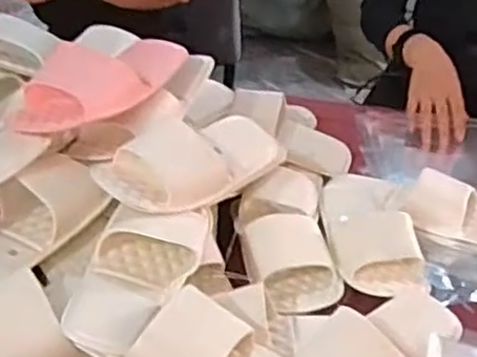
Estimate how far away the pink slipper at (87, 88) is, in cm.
78.1
